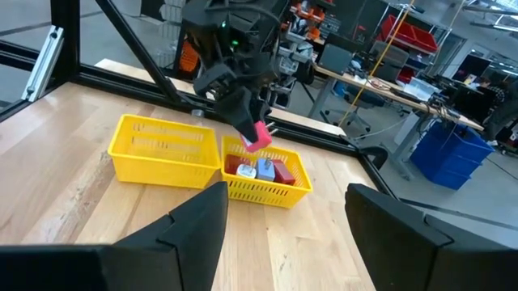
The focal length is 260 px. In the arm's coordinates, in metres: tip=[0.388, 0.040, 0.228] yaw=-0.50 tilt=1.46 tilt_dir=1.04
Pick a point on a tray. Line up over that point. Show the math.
Tray: pixel (166, 152)
Going straight down, the gripper lands: below the image
Gap right in the image ≈ -0.124 m
Gap up in the image ≈ 0.315 m
Image right, in the arm's axes = (cos(yaw), sin(yaw)) = (cos(-0.50), sin(-0.50)) = (0.878, -0.479)
Image up, in the arm's axes = (-sin(yaw), cos(yaw)) = (0.479, 0.878)
Move = gap right × image right + gap up × image up = -0.124 × (0.878, -0.479) + 0.315 × (0.479, 0.878) = (0.042, 0.336) m
Goal = tip + move = (0.388, 0.040) + (0.042, 0.336) = (0.430, 0.376) m
Distance to move = √(0.042² + 0.336²) = 0.339 m
Already lined up (within 0.02 m)? 0.339 ≥ 0.02, so no
